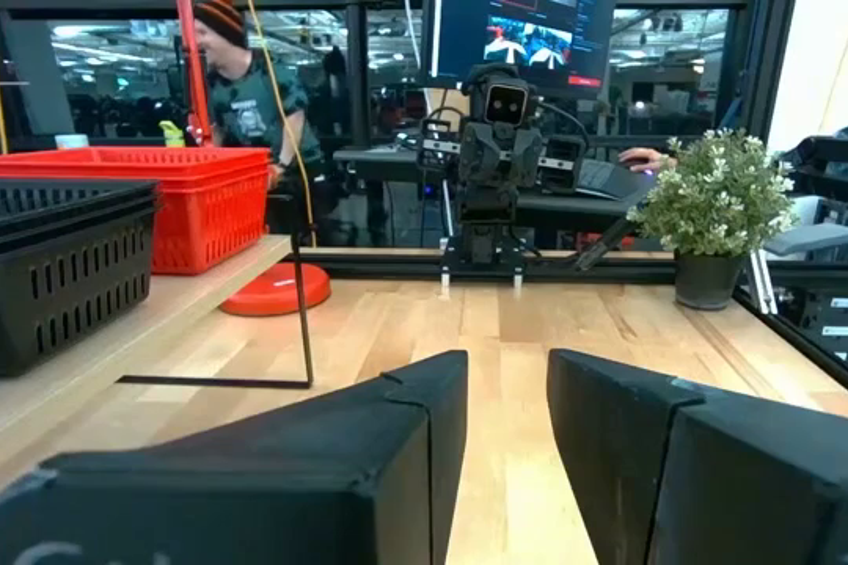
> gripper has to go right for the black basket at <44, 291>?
no
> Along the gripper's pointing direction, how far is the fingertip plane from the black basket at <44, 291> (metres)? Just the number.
0.097
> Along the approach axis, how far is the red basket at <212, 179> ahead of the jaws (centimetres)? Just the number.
23.0
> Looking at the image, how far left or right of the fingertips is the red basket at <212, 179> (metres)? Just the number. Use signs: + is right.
-0.171
